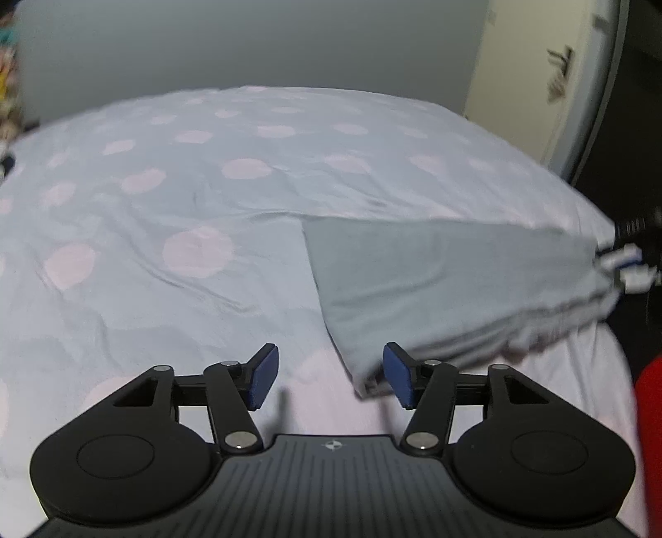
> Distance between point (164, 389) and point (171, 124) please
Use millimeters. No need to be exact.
About 624 millimeters.
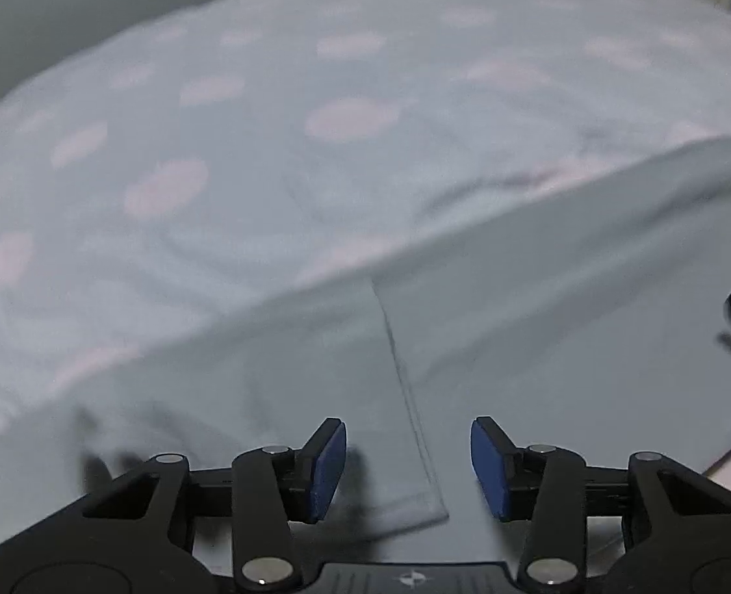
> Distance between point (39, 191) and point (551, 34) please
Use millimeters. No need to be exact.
About 537 millimeters.
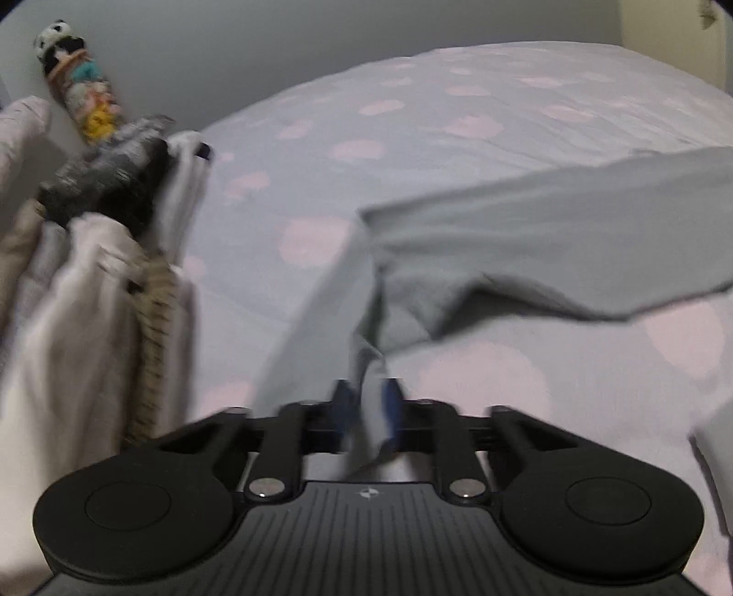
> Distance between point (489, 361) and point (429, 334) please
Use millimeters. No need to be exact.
About 40 millimeters.
